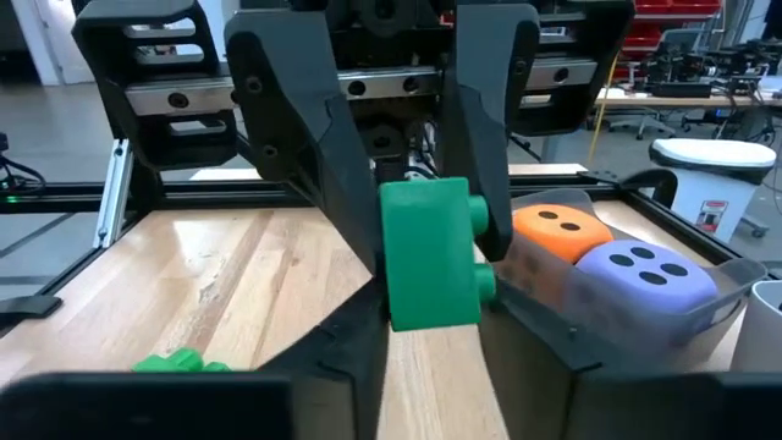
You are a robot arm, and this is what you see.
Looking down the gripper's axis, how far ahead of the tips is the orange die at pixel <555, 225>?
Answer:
23.2 centimetres
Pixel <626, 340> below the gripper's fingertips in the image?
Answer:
Yes
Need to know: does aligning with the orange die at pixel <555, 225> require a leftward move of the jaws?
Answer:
No
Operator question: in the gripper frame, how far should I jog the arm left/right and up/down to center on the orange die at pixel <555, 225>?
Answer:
Right 13.4 centimetres, down 7.0 centimetres
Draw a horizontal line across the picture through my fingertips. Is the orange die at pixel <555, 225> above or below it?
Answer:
Above
